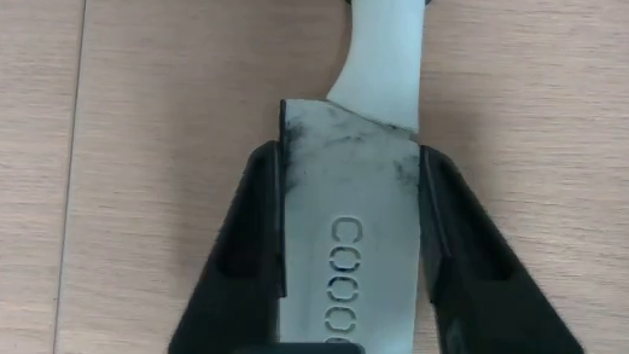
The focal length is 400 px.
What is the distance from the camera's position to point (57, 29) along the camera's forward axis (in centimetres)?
13.1

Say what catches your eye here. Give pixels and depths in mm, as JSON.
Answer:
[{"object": "blade", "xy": [353, 230], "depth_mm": 120}]

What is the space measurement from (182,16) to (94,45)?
31 mm

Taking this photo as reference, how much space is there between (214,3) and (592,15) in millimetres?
122

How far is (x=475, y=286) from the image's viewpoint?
7.9cm

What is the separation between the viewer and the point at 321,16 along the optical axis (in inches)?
5.11

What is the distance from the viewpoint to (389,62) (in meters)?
0.124

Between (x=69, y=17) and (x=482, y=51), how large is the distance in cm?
13.7

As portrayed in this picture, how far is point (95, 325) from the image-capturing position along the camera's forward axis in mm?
136

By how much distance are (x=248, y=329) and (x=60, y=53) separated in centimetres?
11.7

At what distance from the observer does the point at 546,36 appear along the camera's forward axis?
12.3cm

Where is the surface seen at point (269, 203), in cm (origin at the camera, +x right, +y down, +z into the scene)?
(-1.1, 0.7, 9.8)

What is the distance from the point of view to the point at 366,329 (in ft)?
0.388

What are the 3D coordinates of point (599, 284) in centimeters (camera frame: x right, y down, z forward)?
(9.3, 3.5, 12.6)

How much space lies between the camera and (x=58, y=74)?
0.432ft
